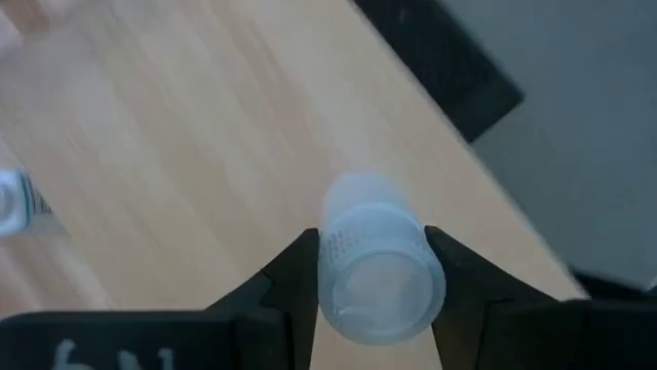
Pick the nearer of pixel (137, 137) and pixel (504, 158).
pixel (137, 137)
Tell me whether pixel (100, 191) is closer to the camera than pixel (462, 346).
no
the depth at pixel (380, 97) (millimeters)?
181 mm
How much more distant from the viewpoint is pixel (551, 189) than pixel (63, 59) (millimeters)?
758 mm
